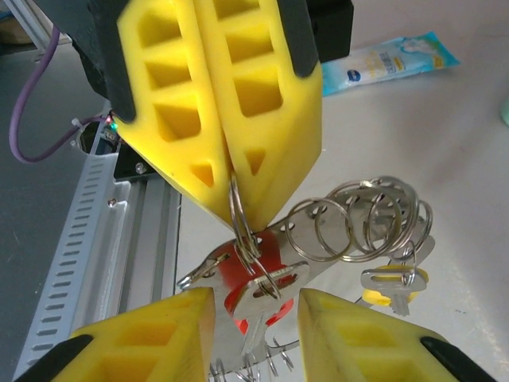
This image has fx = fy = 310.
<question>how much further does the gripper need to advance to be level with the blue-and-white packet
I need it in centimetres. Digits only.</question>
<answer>37.6</answer>
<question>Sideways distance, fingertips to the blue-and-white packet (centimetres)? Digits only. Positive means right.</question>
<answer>18.9</answer>
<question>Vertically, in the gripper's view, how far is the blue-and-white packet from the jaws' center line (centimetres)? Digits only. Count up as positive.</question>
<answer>4.6</answer>
